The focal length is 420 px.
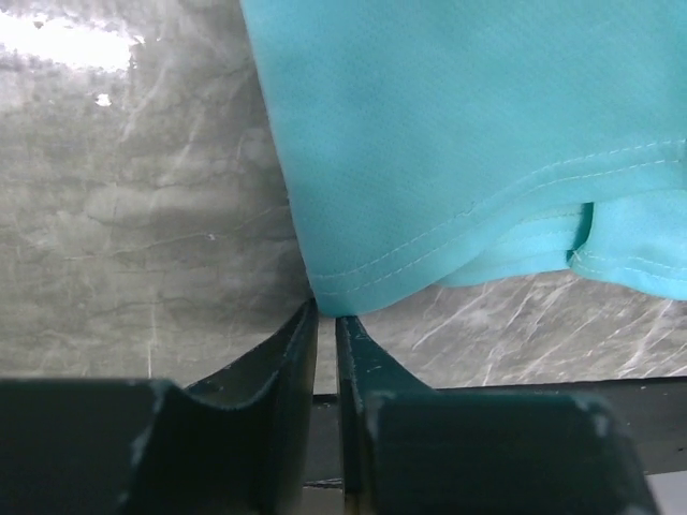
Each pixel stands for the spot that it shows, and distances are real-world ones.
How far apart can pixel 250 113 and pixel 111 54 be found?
0.105 ft

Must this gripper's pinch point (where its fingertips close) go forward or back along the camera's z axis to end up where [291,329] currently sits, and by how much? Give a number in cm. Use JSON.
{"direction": "back", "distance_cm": 3.6}

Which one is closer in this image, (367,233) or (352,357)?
(352,357)

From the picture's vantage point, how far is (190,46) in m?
0.093

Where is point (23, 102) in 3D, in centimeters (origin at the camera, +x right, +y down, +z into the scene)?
(-7.1, -3.5, 9.2)

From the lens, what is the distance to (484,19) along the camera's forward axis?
0.097 m

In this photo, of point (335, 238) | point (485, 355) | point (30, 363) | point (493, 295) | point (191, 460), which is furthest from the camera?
point (485, 355)

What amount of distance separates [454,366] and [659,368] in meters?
0.141

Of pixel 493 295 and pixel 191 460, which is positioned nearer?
pixel 191 460

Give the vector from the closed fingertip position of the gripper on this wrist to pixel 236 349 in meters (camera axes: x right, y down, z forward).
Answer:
(-0.033, 0.015, 0.007)

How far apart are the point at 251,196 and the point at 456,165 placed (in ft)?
0.189

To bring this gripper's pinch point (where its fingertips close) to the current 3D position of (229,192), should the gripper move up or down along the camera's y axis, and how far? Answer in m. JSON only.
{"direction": "up", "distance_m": 0.036}

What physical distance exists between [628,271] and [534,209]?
5.2 cm

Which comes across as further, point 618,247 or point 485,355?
point 485,355

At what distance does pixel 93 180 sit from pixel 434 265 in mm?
96

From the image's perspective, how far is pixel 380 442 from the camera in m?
0.032

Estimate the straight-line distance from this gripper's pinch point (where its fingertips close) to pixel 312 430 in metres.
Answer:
0.079

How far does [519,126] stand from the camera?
0.114 metres

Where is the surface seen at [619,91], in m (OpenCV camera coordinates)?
(0.075, -0.045, 0.112)

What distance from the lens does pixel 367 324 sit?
163mm

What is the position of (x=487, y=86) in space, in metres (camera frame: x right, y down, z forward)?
(0.037, -0.044, 0.106)

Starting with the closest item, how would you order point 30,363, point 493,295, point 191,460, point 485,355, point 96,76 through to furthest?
1. point 191,460
2. point 96,76
3. point 30,363
4. point 493,295
5. point 485,355

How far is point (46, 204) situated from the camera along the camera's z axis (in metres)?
0.107

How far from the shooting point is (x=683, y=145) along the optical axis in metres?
0.121

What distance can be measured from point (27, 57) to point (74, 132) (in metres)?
0.017

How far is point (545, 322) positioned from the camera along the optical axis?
187 millimetres

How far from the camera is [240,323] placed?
0.486ft
